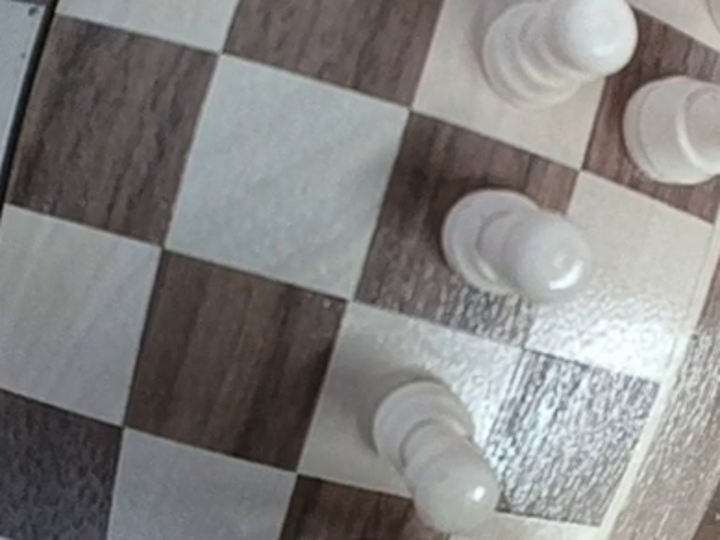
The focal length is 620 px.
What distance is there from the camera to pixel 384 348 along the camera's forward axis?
9.7 centimetres

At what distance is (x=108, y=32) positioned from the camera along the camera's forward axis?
0.280 ft

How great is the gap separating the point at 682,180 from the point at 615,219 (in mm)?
13

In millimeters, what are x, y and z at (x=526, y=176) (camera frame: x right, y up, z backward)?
(26, 15, -96)

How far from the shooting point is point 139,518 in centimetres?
9.8

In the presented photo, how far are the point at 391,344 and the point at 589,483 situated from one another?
0.156 ft

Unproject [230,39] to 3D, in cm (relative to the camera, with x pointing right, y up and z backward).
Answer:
(-1.9, 3.4, -8.8)

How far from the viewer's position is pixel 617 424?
10.5cm

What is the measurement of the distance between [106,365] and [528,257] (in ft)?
0.22

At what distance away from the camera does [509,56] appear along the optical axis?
84 mm

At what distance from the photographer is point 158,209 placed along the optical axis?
0.297 ft

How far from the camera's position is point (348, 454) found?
10.0 centimetres

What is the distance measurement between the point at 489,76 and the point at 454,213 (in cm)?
2.2

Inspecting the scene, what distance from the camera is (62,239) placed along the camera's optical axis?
89 mm

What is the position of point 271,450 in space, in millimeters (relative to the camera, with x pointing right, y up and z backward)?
(-15, -29, -98)

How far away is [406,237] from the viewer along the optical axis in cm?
9.5

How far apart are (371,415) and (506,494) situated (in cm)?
3.0

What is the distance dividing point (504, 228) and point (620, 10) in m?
0.03
